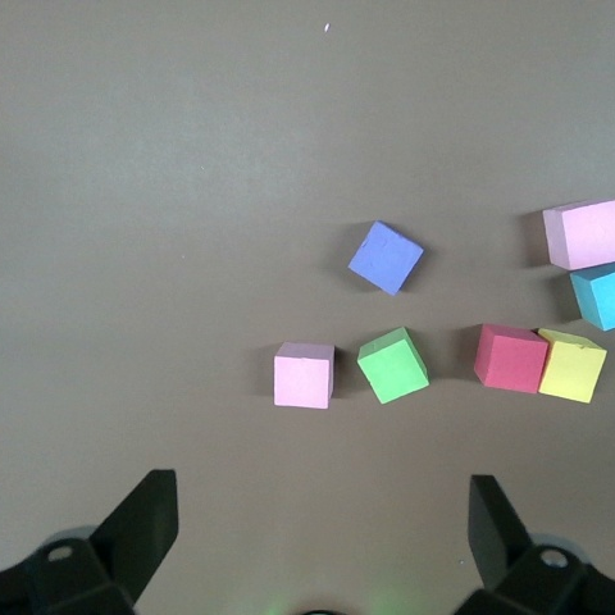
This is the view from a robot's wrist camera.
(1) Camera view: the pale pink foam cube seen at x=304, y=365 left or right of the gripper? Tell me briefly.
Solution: From what I can see, left.
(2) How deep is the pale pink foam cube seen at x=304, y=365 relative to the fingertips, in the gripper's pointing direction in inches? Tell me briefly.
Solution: Around 15.6 in to go.
